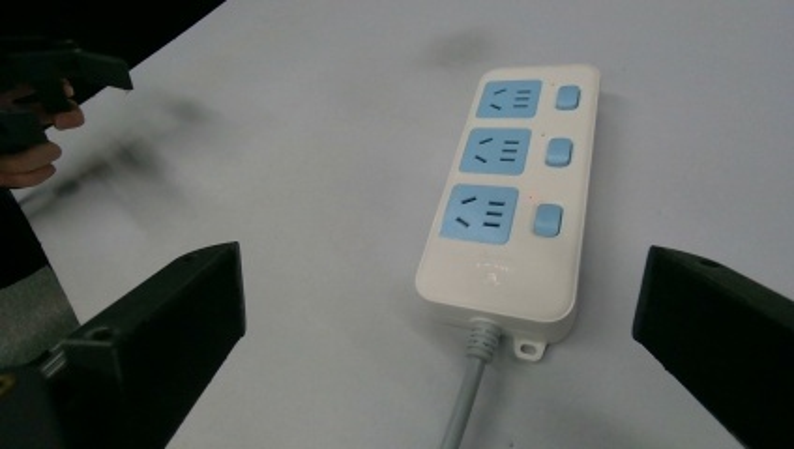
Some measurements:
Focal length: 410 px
Q: What's the grasp width for the power strip?
A: 6.9 cm
